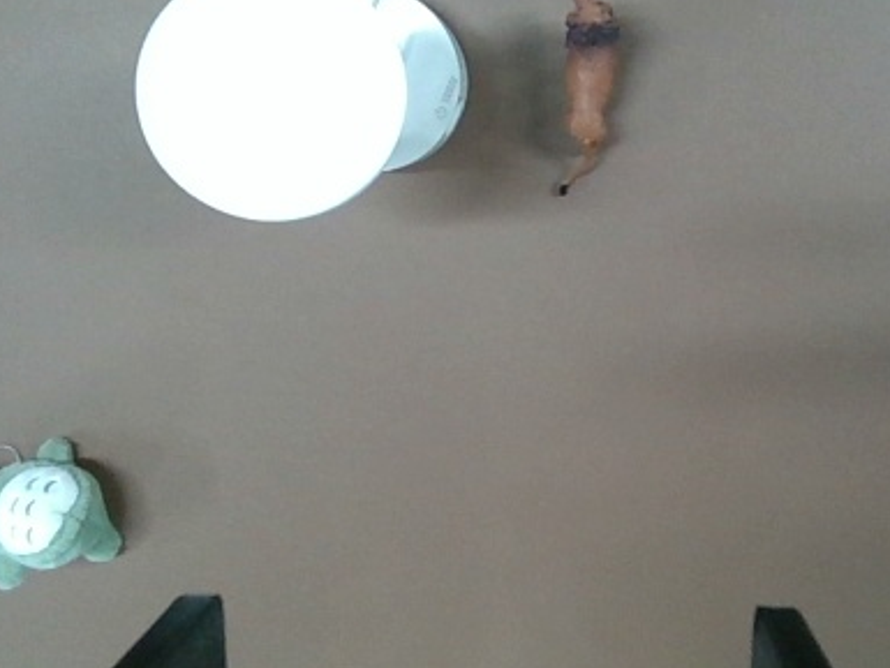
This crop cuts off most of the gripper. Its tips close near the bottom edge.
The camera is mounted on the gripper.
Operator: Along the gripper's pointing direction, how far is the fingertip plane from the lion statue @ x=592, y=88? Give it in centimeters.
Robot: 40 cm
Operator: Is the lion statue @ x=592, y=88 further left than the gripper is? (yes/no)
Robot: No
